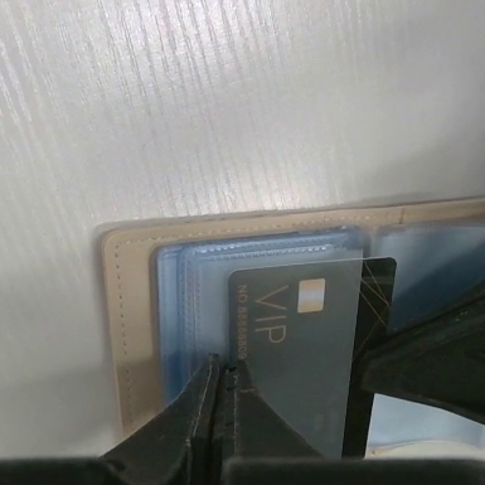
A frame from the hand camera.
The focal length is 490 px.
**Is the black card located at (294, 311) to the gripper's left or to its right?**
Right.

